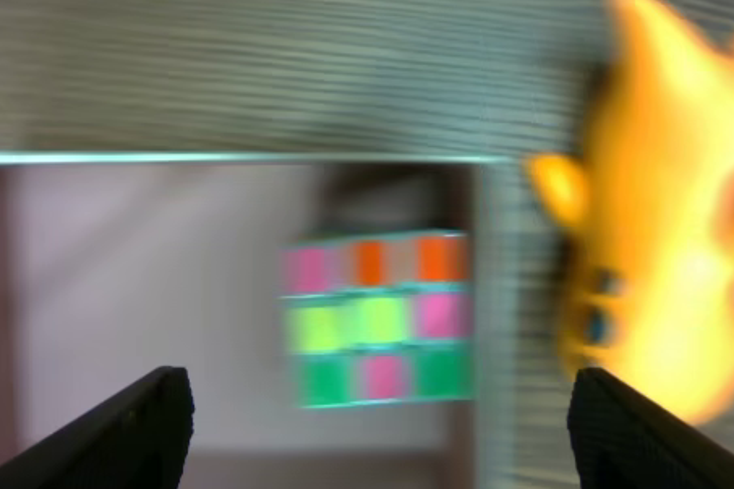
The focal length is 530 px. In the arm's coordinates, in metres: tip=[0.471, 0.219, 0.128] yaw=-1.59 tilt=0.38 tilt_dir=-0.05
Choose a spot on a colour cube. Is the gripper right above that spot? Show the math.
Colour cube: at (378, 303)
Where the gripper would land: (369, 300)
Error right in the image ≈ 0.003 m
Error up in the image ≈ -0.001 m
Image right, in the arm's axes = (cos(yaw), sin(yaw)) = (cos(-1.59), sin(-1.59)) = (-0.019, -1.000)
Image up, in the arm's axes = (-sin(yaw), cos(yaw)) = (1.000, -0.019)
Move = error right × image right + error up × image up = 0.003 × (-0.019, -1.000) + (-0.001) × (1.000, -0.019) = (-0.001, -0.003) m
Target = tip + move = (0.471, 0.219) + (-0.001, -0.003) = (0.470, 0.216) m
Length of the move = √((-0.001)² + (-0.003)²) = 0.003 m
Lined up (within 0.02 m)? 0.003 < 0.02, so yes
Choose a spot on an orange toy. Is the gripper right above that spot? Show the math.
Orange toy: at (684, 199)
Where the gripper would land: (369, 300)
Error right in the image ≈ 0.098 m
Error up in the image ≈ 0.034 m
Image right, in the arm's axes = (cos(yaw), sin(yaw)) = (cos(-1.59), sin(-1.59)) = (-0.019, -1.000)
Image up, in the arm's axes = (-sin(yaw), cos(yaw)) = (1.000, -0.019)
Move = error right × image right + error up × image up = 0.098 × (-0.019, -1.000) + 0.034 × (1.000, -0.019) = (0.032, -0.099) m
Target = tip + move = (0.471, 0.219) + (0.032, -0.099) = (0.503, 0.120) m
Length of the move = √(0.032² + (-0.099)²) = 0.104 m
Lined up (within 0.02 m)? 0.104 ≥ 0.02, so no
